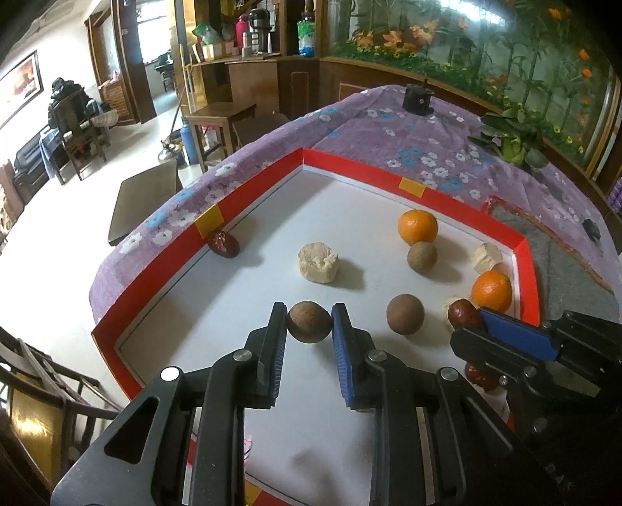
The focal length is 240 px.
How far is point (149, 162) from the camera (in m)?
1.658
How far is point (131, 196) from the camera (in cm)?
65.8
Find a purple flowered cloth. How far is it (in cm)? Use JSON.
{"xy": [388, 132], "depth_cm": 34.0}
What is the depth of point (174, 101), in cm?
278.6
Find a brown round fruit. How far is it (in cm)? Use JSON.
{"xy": [308, 322], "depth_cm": 10.6}
